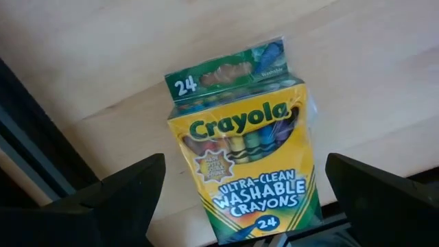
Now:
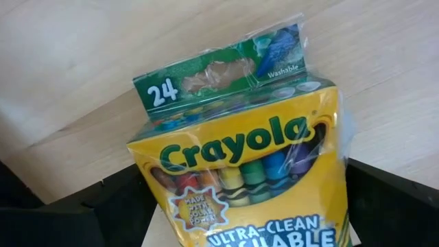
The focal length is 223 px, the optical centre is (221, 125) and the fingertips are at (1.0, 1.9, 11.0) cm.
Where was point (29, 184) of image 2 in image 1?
[79, 151]
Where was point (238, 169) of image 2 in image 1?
[242, 137]
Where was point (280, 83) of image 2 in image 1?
[269, 80]
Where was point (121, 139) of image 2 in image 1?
[149, 119]
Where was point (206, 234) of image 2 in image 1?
[218, 185]
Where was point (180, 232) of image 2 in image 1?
[199, 183]
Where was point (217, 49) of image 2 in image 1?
[226, 55]
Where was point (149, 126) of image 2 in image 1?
[178, 109]
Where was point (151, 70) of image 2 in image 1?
[177, 69]
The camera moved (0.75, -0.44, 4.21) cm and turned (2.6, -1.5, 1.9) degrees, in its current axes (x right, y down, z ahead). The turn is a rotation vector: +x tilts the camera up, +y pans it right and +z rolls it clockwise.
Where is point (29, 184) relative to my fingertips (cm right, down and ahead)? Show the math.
Match in image 1: (79, 151)
Lens distortion: small
With the camera's turn undone = (79, 151) rotated by (-2.6, 1.5, -1.9) degrees = (87, 165)
Disparity in x = 87 - 29 = 58 px
Pixels from centre = 87 - 221 = -134 px
Depth = (focal length × move right - pixels from centre × move ahead) / disparity = (223 × 0.75 - (-134) × 4.21) / 58 = (167.25 - (-564.14)) / 58 = 731.39 / 58 = 12.6 cm
Right of the camera ≈ -11.0 cm
Down from the camera ≈ 3.4 cm
Offset = (right, down, depth) - fingertips = (-11.0, 3.4, 12.6) - (1.0, 1.9, 11.0) = (-12.0, 1.5, 1.6) cm
Is that point where the fingertips would close? no
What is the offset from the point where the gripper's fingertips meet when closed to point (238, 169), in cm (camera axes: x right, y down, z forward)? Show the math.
Match in image 1: (242, 137)
Lens distortion: small
With the camera's turn undone = (242, 137) rotated by (-2.6, 1.5, -1.9) degrees = (249, 146)
Disparity in y = 146 - 169 = -23 px
Pixels from centre = 146 - 125 = 21 px
Depth = (focal length × move down - pixels from centre × move ahead) / disparity = (223 × (-0.44) - 21 × 4.21) / (-23) = (-98.12 - 88.41) / (-23) = -186.53 / (-23) = 8.1 cm
Right of the camera = (x - centre x) × depth / focal length = (238 - 221) × 8.1 / 223 = 0.6 cm
Down from the camera = (y - centre y) × depth / focal length = (169 - 125) × 8.1 / 223 = 1.6 cm
Offset = (right, down, depth) - fingertips = (0.6, 1.6, 8.1) - (1.0, 1.9, 11.0) = (-0.4, -0.3, -2.9) cm
Is that point where the fingertips would close? maybe
